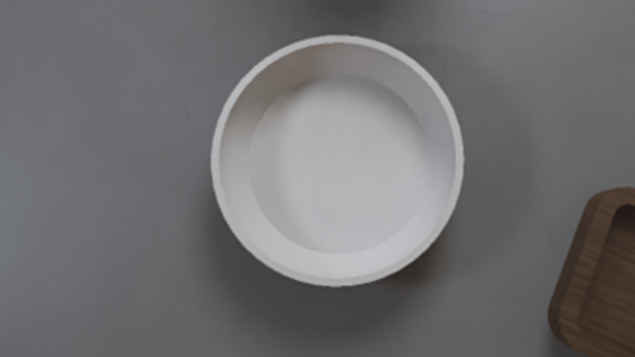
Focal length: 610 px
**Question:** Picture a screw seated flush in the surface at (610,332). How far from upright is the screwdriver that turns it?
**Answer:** 0 deg

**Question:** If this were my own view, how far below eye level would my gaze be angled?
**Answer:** 83 deg

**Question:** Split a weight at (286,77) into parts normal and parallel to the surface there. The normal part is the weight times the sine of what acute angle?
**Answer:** 32 deg

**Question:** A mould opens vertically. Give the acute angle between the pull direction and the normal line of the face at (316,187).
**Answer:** 0 deg

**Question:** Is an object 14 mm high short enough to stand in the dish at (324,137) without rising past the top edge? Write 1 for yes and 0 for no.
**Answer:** 1

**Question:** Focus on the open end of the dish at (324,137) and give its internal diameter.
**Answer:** 111 mm

